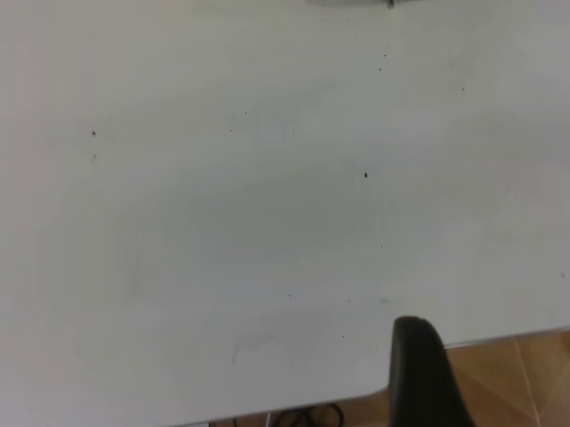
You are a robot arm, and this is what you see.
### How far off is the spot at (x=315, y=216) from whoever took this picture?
0.443 metres.

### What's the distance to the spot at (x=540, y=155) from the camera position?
0.453 metres.

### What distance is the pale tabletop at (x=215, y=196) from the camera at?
0.451 metres.

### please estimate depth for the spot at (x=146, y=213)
0.449 metres.

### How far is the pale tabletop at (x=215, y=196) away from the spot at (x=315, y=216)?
0.077 metres.

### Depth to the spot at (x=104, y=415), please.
0.402 metres.

